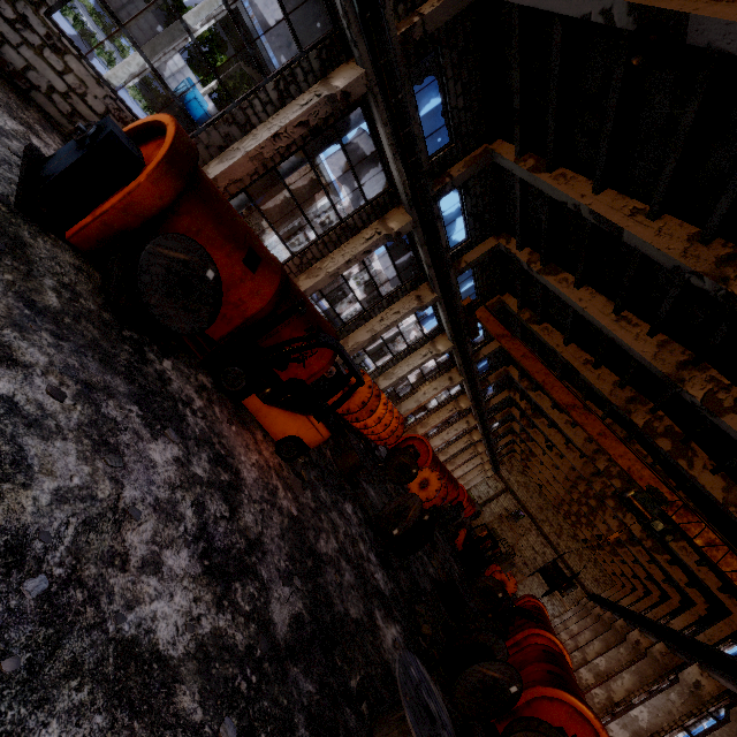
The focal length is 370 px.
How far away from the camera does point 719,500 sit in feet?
44.2

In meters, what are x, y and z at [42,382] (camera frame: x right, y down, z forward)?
(-3.25, 0.14, 3.66)

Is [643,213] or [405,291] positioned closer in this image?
[643,213]

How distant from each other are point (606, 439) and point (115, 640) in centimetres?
1637

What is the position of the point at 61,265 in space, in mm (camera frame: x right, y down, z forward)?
(-4281, -1438, 5141)

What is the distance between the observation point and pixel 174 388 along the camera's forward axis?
5766 mm

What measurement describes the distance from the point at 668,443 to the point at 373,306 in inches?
521

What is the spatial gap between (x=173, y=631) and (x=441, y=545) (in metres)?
17.3

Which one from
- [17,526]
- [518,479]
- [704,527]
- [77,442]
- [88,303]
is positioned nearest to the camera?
[17,526]

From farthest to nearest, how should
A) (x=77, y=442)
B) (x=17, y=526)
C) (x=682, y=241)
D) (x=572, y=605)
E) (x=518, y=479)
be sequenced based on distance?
(x=518, y=479) > (x=572, y=605) > (x=682, y=241) > (x=77, y=442) > (x=17, y=526)

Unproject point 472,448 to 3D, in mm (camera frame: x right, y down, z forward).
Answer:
(11109, 8531, 39281)

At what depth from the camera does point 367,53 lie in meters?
8.66

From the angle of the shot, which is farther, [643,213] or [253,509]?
[643,213]

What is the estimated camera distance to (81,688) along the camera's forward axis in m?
2.66

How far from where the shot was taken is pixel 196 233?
6.43m

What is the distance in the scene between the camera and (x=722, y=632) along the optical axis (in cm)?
1812

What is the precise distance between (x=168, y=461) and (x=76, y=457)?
1.20 metres

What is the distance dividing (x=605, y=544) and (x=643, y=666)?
63.1ft

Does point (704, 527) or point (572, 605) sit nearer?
point (704, 527)

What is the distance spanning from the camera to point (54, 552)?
9.73 feet

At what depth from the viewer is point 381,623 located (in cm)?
722

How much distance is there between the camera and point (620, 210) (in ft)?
32.8

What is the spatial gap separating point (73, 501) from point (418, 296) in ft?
49.0
